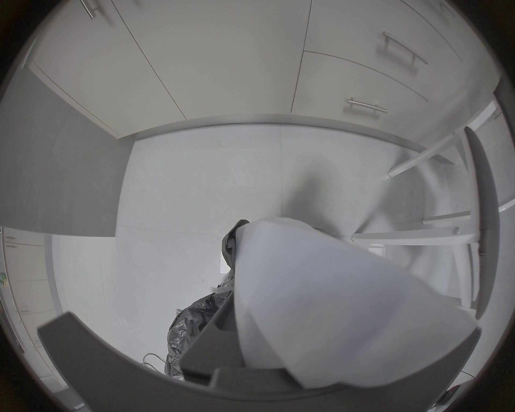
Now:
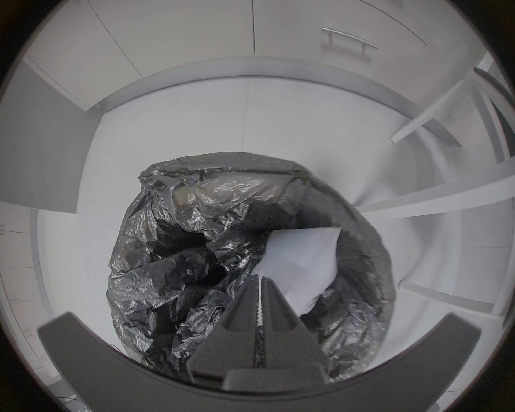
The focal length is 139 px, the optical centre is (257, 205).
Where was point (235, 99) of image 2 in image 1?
[271, 146]
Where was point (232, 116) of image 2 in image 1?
[270, 163]
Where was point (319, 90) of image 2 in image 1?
[334, 136]
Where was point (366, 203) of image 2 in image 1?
[366, 227]
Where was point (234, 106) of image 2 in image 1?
[271, 154]
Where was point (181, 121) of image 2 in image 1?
[227, 164]
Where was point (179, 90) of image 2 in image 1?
[217, 129]
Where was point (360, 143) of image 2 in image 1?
[364, 181]
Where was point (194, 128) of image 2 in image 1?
[240, 171]
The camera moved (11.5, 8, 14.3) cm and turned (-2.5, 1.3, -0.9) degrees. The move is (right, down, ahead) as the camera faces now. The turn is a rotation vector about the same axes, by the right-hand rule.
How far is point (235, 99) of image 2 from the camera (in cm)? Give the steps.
In image 1: (271, 146)
Lens distortion: too large to triangulate
Depth ≈ 36.5 cm
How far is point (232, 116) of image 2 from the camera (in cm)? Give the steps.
In image 1: (270, 163)
Lens distortion: too large to triangulate
Depth ≈ 35.7 cm
